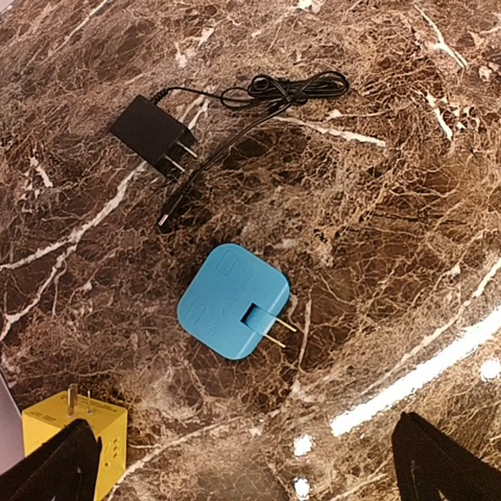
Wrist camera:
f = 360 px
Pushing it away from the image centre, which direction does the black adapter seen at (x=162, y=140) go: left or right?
left
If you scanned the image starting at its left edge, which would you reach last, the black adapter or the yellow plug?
the black adapter
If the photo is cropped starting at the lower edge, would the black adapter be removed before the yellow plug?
no
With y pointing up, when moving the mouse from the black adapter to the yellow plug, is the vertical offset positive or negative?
negative
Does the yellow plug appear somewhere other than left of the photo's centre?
no
